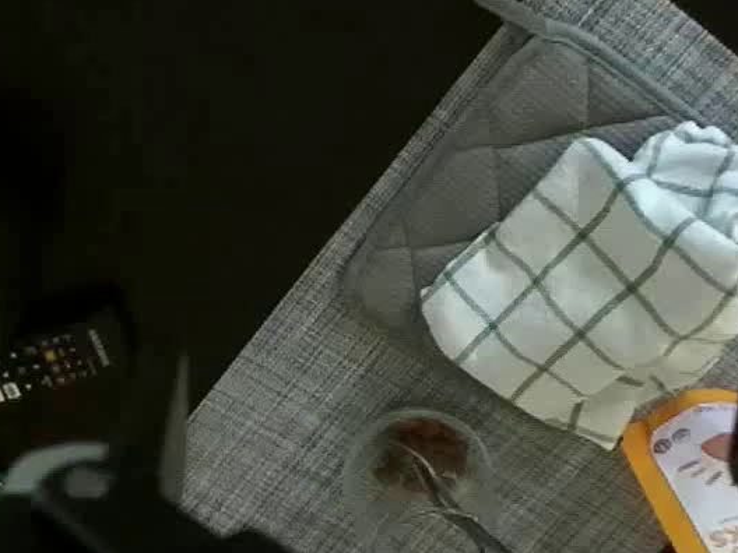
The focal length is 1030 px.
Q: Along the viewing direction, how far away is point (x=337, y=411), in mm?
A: 649
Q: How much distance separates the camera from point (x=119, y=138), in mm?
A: 546
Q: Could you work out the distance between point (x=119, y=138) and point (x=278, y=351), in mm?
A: 164
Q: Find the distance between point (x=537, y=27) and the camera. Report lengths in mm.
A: 543
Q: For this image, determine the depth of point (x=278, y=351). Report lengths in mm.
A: 623
